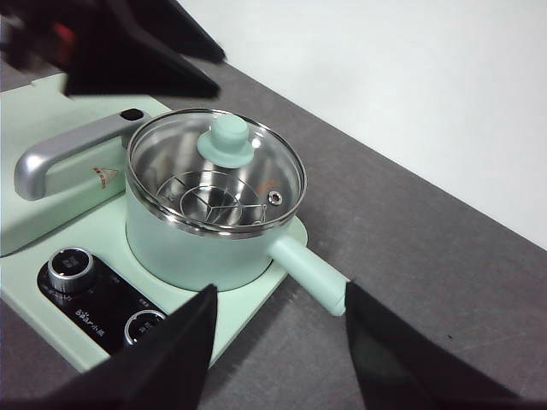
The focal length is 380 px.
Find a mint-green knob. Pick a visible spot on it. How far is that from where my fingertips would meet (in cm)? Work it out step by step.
Where the fingertips would meet: at (283, 296), depth ≈ 12.3 cm
Mint-green knob: at (225, 145), depth ≈ 31.4 cm
Ahead = object depth - fingertip depth = 31.4 - 12.3 = 19.1 cm
Right of the fingertips ≈ -4.6 cm
Down from the fingertips ≈ -7.7 cm
Total distance = √(ahead² + right² + down²) = √(19.1² + (-4.6)² + (-7.7)²) = 21.1 cm
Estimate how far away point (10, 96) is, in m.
0.41
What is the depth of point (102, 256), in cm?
34.7
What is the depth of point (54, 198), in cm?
33.8
